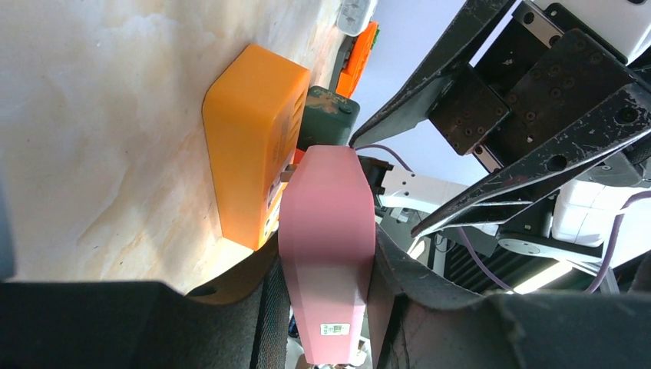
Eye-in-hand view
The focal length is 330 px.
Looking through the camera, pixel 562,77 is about 6.8 in away.
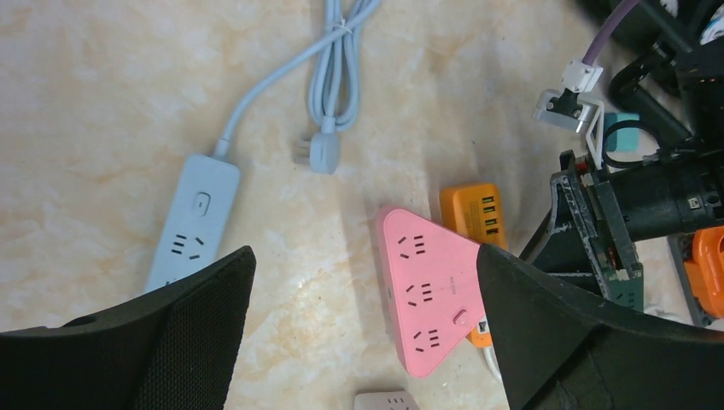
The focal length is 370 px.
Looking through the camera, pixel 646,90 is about 15.5 in away.
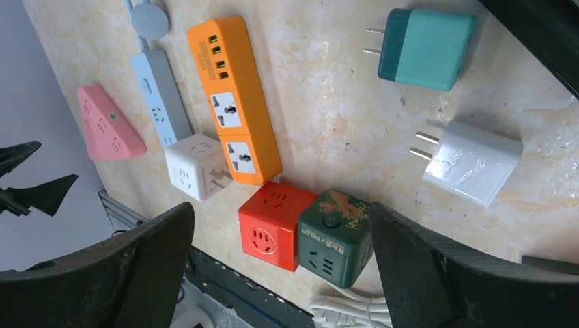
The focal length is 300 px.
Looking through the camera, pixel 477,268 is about 2.7 in away.
